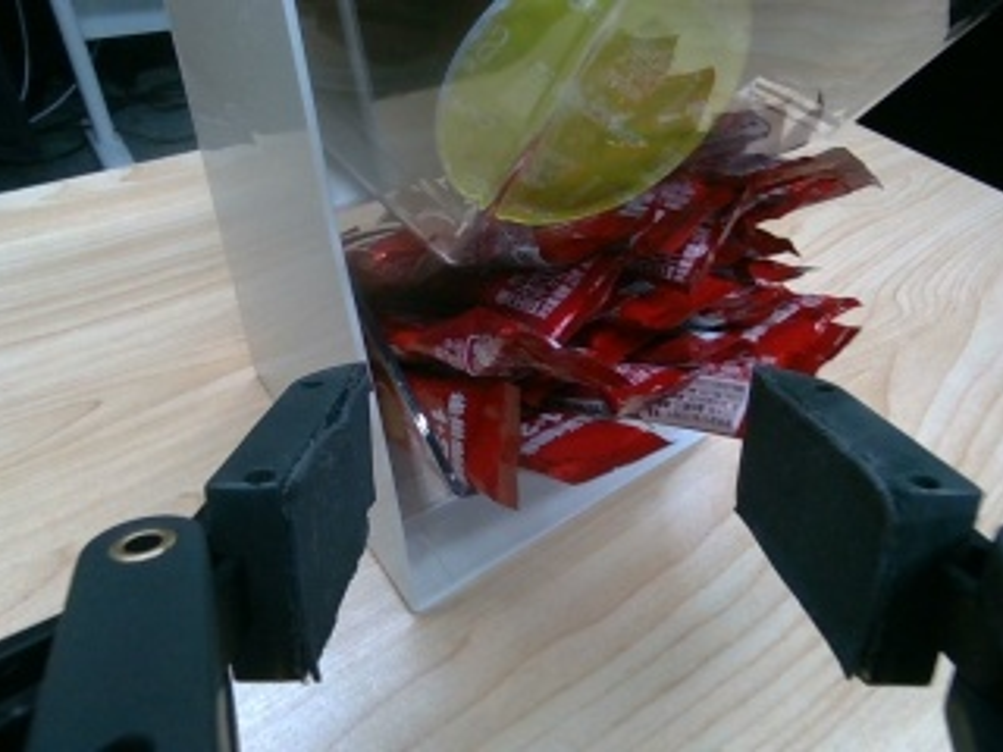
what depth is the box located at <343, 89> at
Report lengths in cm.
12.9cm

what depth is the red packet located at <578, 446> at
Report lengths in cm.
14.5cm

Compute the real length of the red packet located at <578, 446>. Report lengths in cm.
3.0cm

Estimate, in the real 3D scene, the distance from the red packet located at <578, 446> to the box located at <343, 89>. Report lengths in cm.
8.5cm

